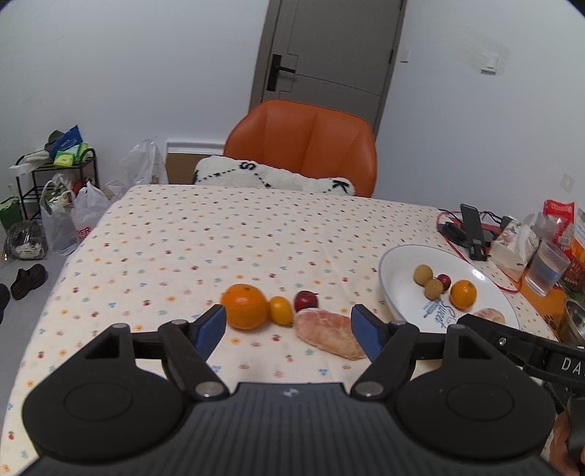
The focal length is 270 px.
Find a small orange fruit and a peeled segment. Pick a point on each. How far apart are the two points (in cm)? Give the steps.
Small orange fruit: at (281, 309), depth ≈ 24.5 cm
Peeled segment: at (328, 331), depth ≈ 23.5 cm
Difference across the image ≈ 4.6 cm
Depth difference = 24.5 - 23.5 = 1.0 cm
Total distance = sqrt(difference across the image^2 + depth difference^2) = sqrt(4.6^2 + 1.0^2) = 4.7 cm
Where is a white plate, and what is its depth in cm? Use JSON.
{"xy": [407, 303], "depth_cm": 29.8}
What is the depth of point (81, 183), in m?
1.27
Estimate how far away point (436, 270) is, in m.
0.35
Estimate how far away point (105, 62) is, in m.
1.08
